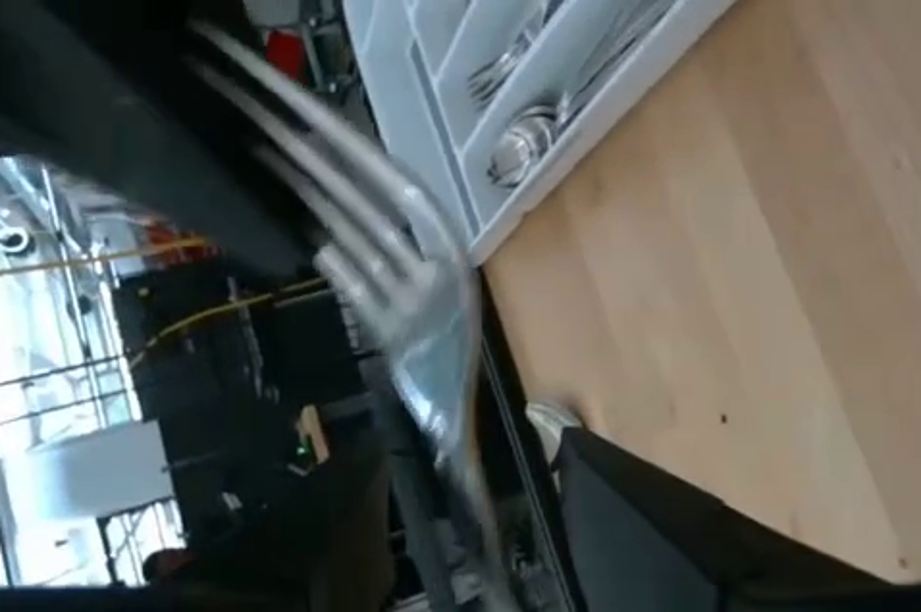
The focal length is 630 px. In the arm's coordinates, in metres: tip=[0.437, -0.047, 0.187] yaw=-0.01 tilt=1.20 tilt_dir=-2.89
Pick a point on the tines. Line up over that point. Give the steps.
Tines: pixel (353, 212)
Spot straight below the gripper: right of the image
Gap right in the image ≈ -0.024 m
Gap up in the image ≈ 0.040 m
Image right, in the arm's axes = (cos(yaw), sin(yaw)) = (cos(-0.01), sin(-0.01)) = (1.000, -0.010)
Image up, in the arm's axes = (-sin(yaw), cos(yaw)) = (0.010, 1.000)
Move = gap right · image right + gap up · image up = -0.024 · (1.000, -0.010) + 0.040 · (0.010, 1.000) = (-0.024, 0.040) m
Goal = tip + move = (0.437, -0.047) + (-0.024, 0.040) = (0.413, -0.007) m
Distance to move = √((-0.024)² + 0.040²) = 0.047 m
Lined up already (within 0.02 m)? 0.047 ≥ 0.02, so no
